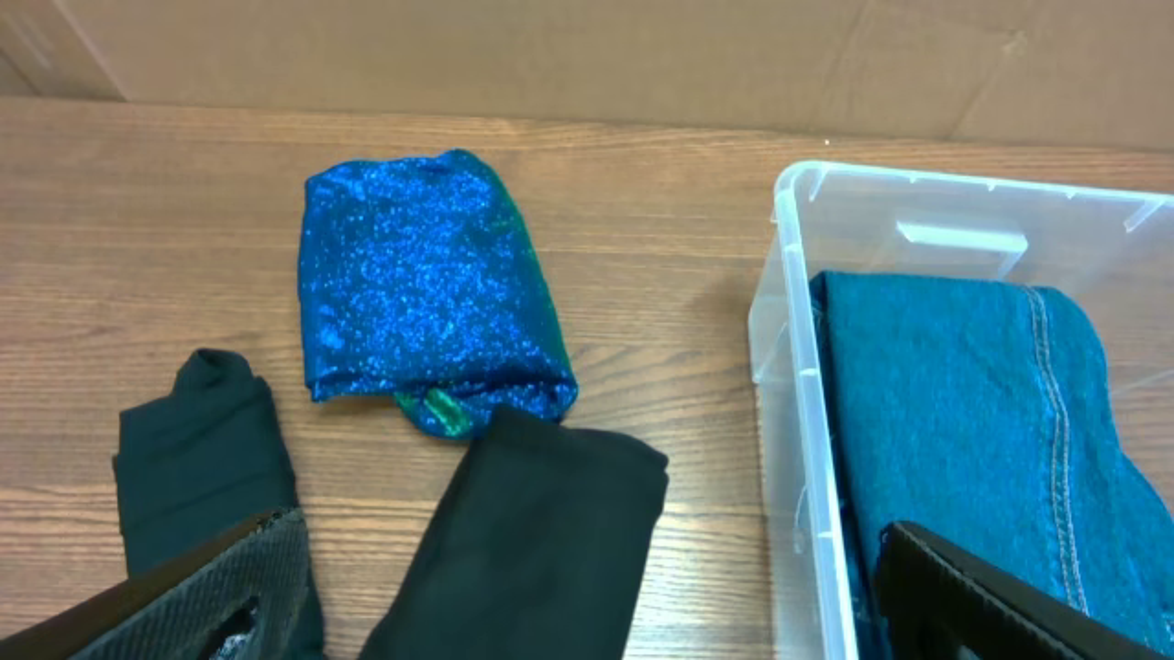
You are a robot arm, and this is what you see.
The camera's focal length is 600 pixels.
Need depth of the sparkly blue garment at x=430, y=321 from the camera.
roughly 0.391 m

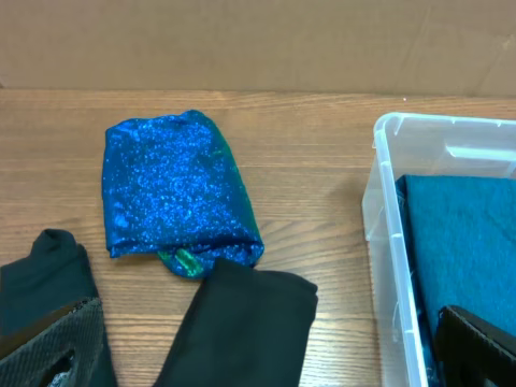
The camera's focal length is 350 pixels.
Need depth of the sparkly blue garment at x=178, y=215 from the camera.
roughly 0.396 m

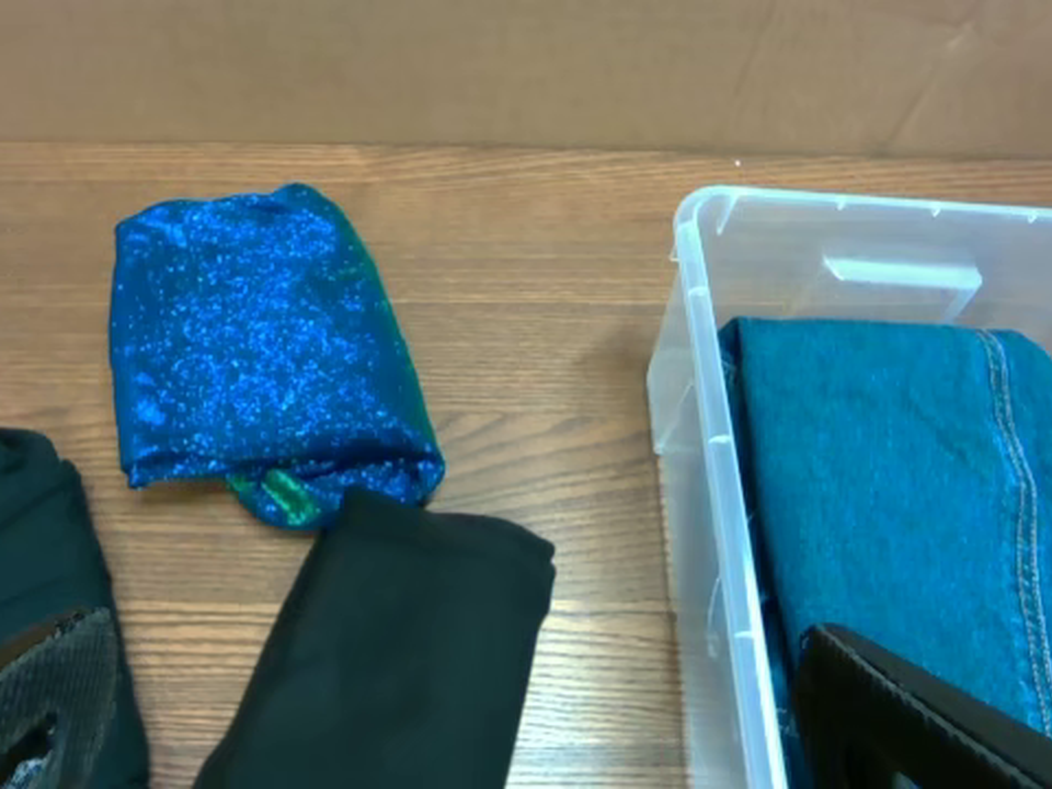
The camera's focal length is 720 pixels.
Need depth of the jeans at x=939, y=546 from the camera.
roughly 0.337 m

